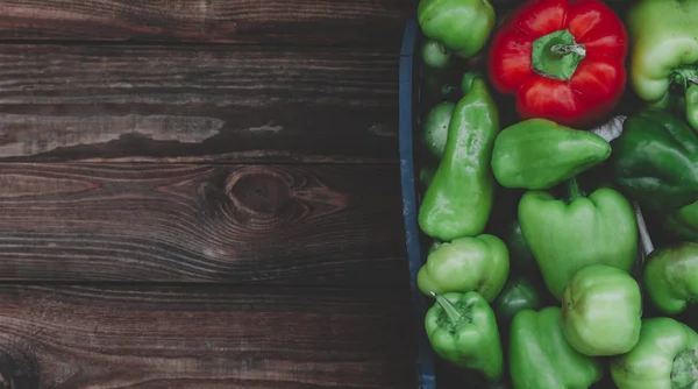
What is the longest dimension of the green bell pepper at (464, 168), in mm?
Roughly 115 millimeters.

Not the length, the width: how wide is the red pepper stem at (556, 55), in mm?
Roughly 38 millimeters.

